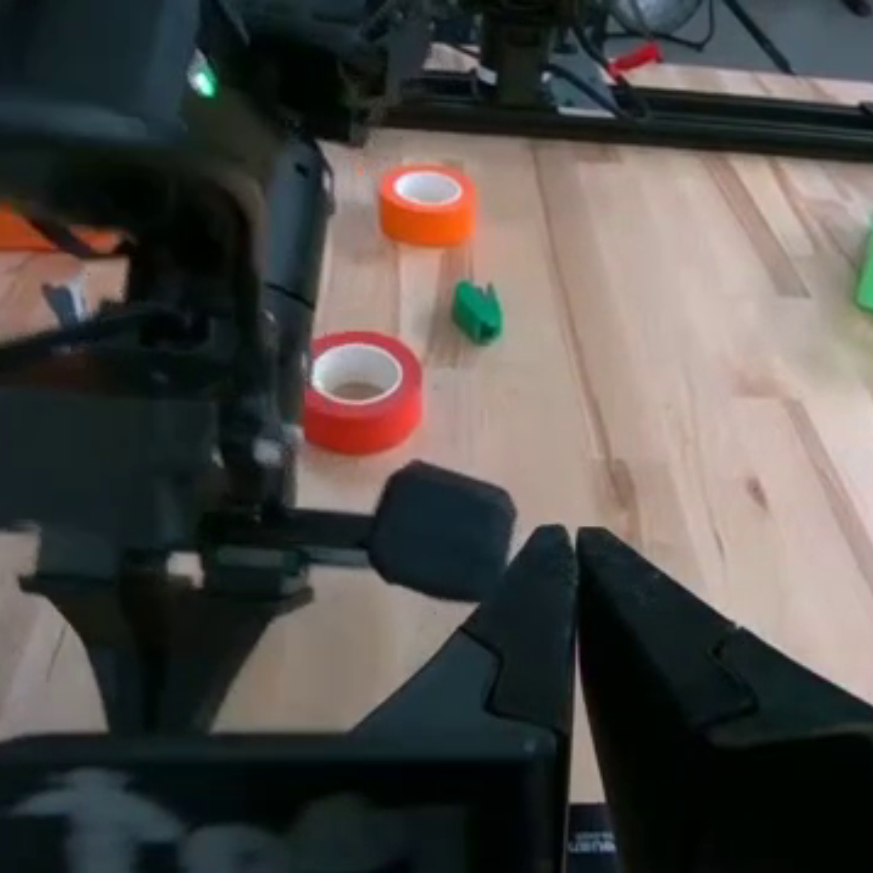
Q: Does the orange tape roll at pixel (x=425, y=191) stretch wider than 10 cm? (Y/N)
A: N
